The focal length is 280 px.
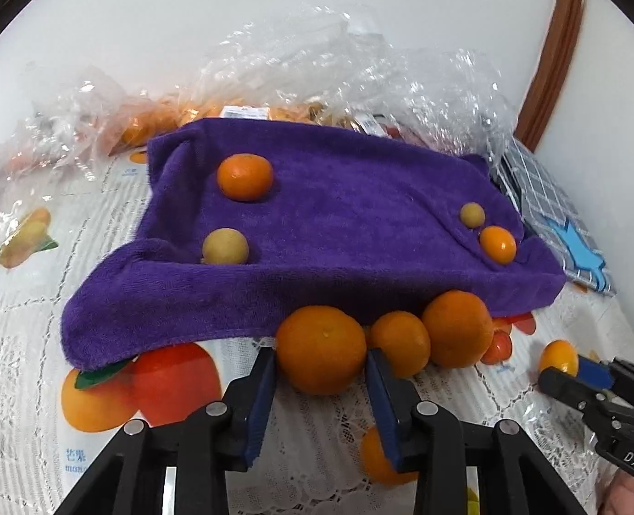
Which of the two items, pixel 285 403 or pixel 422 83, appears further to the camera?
pixel 422 83

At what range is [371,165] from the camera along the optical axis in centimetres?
29.5

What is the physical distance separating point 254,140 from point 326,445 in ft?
0.852

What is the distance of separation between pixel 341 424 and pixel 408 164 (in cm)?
28.6

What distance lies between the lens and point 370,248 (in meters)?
0.197

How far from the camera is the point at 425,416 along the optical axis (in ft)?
0.221

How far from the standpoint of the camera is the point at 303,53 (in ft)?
1.028

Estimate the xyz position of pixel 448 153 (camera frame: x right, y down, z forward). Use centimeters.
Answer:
(18.7, -15.3, 35.6)

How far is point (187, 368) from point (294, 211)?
5.28 inches

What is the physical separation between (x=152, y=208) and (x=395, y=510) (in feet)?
0.629

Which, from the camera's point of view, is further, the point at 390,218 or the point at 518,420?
the point at 390,218

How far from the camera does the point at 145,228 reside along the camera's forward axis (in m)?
0.123

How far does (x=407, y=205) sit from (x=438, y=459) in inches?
9.08

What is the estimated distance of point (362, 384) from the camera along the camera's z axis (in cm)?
12.7

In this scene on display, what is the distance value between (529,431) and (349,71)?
0.439 m

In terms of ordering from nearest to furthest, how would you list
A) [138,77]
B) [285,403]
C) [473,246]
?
[285,403]
[473,246]
[138,77]

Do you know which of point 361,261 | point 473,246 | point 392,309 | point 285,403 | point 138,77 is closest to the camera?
point 285,403

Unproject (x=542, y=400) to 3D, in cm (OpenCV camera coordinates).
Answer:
(16.0, 9.6, 13.1)

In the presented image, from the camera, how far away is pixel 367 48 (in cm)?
33.2

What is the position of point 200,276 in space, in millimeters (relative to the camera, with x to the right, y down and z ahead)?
(-48, 7, 110)

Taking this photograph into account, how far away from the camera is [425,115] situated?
35.4cm

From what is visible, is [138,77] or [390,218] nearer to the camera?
[390,218]

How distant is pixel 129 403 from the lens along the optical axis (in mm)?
92
